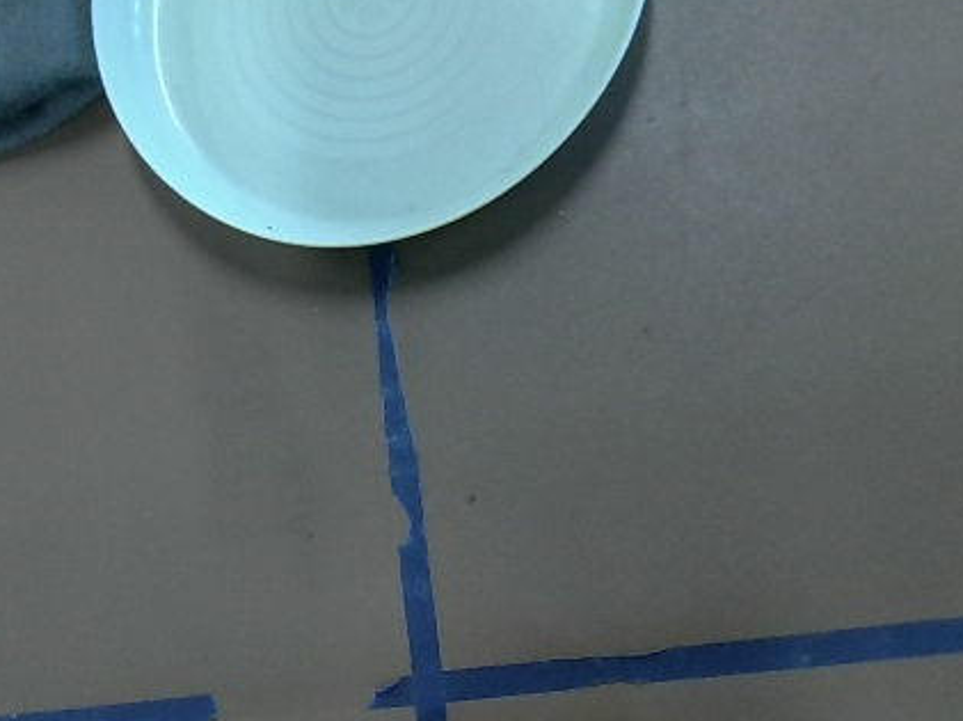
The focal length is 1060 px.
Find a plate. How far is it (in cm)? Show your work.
Position in the image: (319, 106)
Edges: (115, 108), (589, 108)
Size in pixels = 589 - 115 = 474 px
Actual size ≈ 15.7 cm
Depth = focal length * actual size / size in pixels = 1060 * 15.7 / 474 = 35.1 cm
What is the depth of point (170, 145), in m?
0.355
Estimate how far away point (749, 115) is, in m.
0.323
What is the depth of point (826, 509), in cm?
30.9
